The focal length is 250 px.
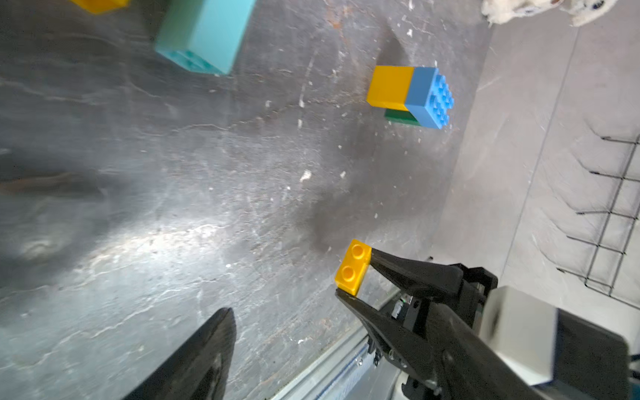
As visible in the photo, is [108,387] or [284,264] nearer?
[108,387]

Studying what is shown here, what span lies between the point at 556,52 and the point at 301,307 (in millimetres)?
833

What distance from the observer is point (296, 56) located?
0.500 feet

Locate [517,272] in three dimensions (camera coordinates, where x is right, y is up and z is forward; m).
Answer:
(0.515, -0.175, 0.637)

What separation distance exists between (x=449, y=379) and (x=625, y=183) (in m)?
0.772

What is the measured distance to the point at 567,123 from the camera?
0.570 m

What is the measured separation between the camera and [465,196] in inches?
27.86

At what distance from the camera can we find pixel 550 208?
594mm

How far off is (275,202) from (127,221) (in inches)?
3.22

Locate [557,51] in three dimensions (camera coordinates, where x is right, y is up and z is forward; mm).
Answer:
(603, 353, 577)

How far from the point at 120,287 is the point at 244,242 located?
0.206 ft

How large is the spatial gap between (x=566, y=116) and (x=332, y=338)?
73.4 cm

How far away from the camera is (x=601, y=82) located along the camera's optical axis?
0.533 m

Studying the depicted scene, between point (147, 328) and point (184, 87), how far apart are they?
112 millimetres

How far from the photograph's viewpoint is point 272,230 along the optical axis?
18.1cm

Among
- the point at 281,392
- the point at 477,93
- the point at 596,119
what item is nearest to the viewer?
the point at 281,392

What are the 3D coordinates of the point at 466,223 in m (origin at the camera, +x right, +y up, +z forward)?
(0.425, -0.062, 0.707)

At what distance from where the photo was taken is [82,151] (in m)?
0.094

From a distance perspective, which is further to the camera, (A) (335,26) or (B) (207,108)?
(A) (335,26)

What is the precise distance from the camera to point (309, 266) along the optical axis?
0.232m

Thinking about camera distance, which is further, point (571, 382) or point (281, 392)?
point (281, 392)

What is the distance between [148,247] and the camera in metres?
0.121

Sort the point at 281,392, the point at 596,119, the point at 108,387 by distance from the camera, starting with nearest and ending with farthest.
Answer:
the point at 108,387 → the point at 281,392 → the point at 596,119
